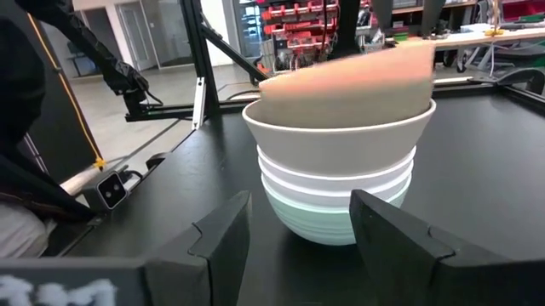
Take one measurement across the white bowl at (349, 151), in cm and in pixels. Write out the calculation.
True size ~ 12.8 cm
Opposite edges: (256, 139), (418, 138)
Apparent size = sqrt((418 - 256)**2 + (139 - 138)**2) = 162 px
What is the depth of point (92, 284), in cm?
3.4
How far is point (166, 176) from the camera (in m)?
0.467
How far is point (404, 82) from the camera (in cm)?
19.5
